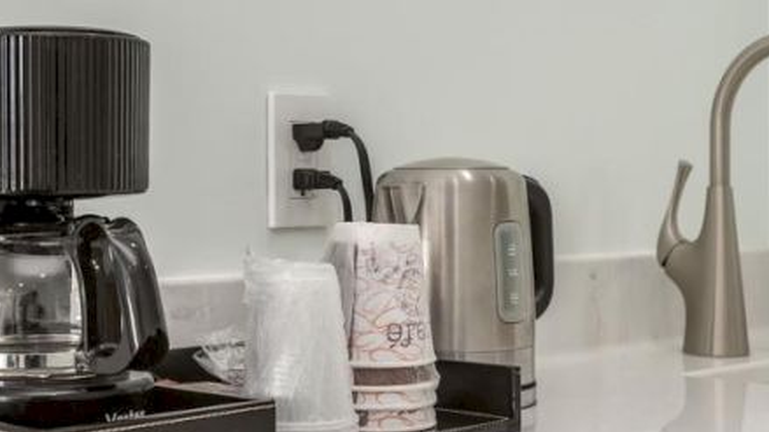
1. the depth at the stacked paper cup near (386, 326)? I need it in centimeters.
Approximately 168.9 centimeters.
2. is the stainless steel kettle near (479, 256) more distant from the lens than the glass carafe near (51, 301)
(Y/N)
Y.
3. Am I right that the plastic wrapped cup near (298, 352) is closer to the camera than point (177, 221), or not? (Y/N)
Y.
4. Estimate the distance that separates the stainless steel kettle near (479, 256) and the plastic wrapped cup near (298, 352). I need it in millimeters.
Approximately 265 millimeters.
